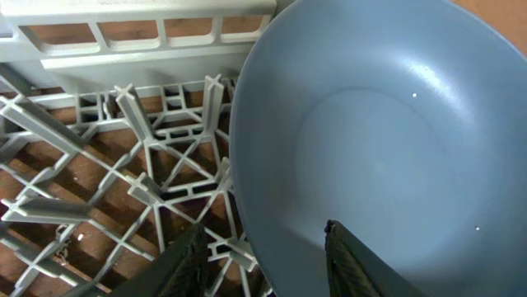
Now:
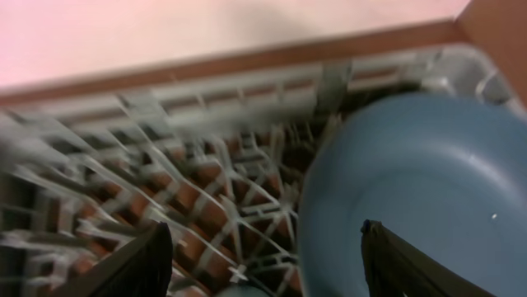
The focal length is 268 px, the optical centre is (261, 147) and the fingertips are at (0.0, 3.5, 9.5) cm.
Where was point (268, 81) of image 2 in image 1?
[200, 10]
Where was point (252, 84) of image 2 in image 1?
[179, 13]
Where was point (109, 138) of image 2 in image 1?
out of view
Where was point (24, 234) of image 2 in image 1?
out of view
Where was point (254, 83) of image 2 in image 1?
[181, 12]
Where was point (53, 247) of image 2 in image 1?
out of view
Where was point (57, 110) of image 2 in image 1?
out of view
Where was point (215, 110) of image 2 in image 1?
[120, 49]
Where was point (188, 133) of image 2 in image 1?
[86, 85]
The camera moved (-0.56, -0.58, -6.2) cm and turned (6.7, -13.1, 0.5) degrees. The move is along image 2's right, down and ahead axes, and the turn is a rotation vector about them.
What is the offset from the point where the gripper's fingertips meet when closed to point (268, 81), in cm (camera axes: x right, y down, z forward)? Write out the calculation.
In image 1: (200, 10)
Lens distortion: small
With the camera's turn undone = (200, 10) rotated by (-6.7, 13.1, -0.5) degrees = (263, 51)
Parallax in y = 51 − 81 = -30 px
Pixels from centre = 51 − 147 = -96 px
Depth = (focal length × move down − pixels from centre × move ahead) ÷ parallax = (268 × (-0.58) − (-96) × (-6.2)) ÷ (-30) = (-155.44 − 595.2) ÷ (-30) = -750.64 ÷ (-30) = 25.0 cm
Right of the camera = (x − centre x) × depth ÷ focal length = (268 − 261) × 25.0 ÷ 268 = 0.7 cm
Down from the camera = (y − centre y) × depth ÷ focal length = (81 − 147) × 25.0 ÷ 268 = -6.2 cm
From the fingertips = (right, down, depth) − fingertips = (0.7, -6.2, 25.0) − (0.0, 3.5, 9.5) = (0.7, -9.7, 15.5) cm
Between the fingers? no
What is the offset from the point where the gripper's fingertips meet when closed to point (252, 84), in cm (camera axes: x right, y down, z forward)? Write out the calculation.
In image 1: (179, 13)
Lens distortion: small
With the camera's turn undone = (179, 13) rotated by (-6.7, 13.1, -0.5) degrees = (244, 55)
Parallax in y = 55 − 84 = -29 px
Pixels from centre = 55 − 147 = -92 px
Depth = (focal length × move down − pixels from centre × move ahead) ÷ parallax = (268 × (-0.58) − (-92) × (-6.2)) ÷ (-29) = (-155.44 − 570.4) ÷ (-29) = -725.84 ÷ (-29) = 25.0 cm
Right of the camera = (x − centre x) × depth ÷ focal length = (252 − 261) × 25.0 ÷ 268 = -0.8 cm
Down from the camera = (y − centre y) × depth ÷ focal length = (84 − 147) × 25.0 ÷ 268 = -5.9 cm
From the fingertips = (right, down, depth) − fingertips = (-0.8, -5.9, 25.0) − (0.0, 3.5, 9.5) = (-0.8, -9.4, 15.5) cm
Between the fingers? no
